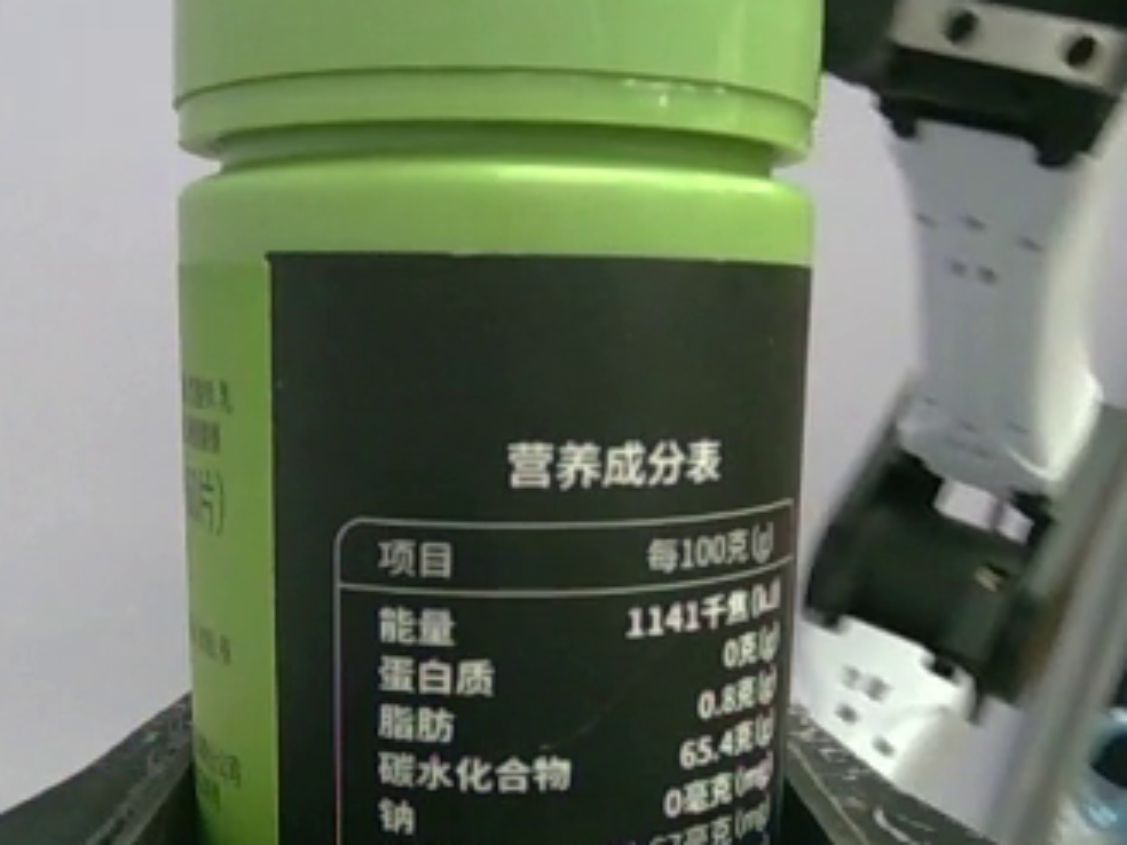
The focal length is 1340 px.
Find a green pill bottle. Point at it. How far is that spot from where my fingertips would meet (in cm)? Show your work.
Where the fingertips would meet: pixel (486, 712), depth ≈ 14.9 cm
Green pill bottle: pixel (503, 53), depth ≈ 8.2 cm
Forward = object depth − fingertip depth = 8.2 − 14.9 = -6.7 cm
Right of the fingertips ≈ 0.2 cm
Down from the fingertips ≈ -4.9 cm
Distance = √(forward² + right² + down²) = √((-6.7)² + 0.2² + (-4.9)²) = 8.3 cm
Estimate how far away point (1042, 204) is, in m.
0.385
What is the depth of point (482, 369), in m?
0.084
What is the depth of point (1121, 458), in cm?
51.9
